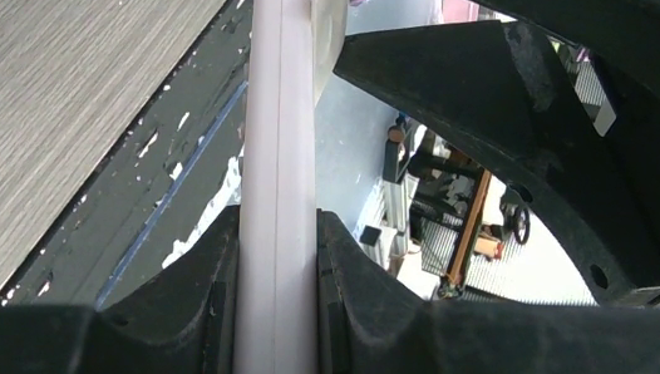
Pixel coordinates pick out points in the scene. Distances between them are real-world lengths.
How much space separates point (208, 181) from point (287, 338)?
0.29 m

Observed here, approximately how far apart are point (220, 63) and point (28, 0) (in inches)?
6.07

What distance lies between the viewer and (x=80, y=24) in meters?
0.24

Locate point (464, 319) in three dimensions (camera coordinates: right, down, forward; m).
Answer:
(0.009, 0.009, 0.039)

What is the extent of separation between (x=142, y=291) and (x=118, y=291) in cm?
25.6

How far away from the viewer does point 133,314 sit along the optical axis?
7.3 centimetres

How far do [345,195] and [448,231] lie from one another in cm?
278.0

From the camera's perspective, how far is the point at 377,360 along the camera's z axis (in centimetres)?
5.4

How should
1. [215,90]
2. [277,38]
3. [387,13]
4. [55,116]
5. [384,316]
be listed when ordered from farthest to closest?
[387,13], [215,90], [55,116], [277,38], [384,316]

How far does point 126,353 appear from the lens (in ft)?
0.15

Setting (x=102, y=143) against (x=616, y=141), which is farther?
(x=102, y=143)

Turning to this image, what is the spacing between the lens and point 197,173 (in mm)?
362

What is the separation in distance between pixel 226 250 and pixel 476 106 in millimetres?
104

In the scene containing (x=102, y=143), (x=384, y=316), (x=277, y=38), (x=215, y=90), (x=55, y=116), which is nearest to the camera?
(x=384, y=316)

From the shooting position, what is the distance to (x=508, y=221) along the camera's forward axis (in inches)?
148.22

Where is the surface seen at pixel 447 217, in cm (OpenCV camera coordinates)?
(71.7, 18.4, 345.1)

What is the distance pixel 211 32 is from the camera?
0.34 m

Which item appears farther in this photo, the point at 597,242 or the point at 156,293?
the point at 597,242

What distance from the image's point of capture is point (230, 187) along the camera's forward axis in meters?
0.41

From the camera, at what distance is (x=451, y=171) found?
3395 millimetres

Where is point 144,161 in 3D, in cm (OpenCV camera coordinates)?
(-11.0, -1.5, 31.4)

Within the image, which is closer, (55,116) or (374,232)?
(55,116)

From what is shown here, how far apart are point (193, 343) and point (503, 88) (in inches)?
5.46
